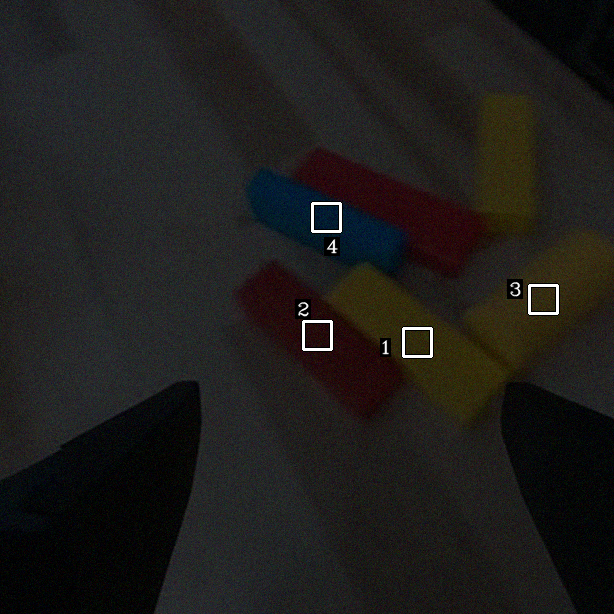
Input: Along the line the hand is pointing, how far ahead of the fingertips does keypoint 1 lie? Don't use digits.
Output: One hundred four millimetres
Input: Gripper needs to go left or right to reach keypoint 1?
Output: Right
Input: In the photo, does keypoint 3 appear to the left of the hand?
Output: No
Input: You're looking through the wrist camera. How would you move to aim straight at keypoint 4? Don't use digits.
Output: Left one millimetre, then up twelve millimetres
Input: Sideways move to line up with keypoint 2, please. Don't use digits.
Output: Left five millimetres
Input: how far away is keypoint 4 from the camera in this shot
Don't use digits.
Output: Two hundred forty millimetres
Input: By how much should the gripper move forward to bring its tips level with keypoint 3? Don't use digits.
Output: One hundred millimetres
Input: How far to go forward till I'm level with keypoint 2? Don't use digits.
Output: One hundred ten millimetres
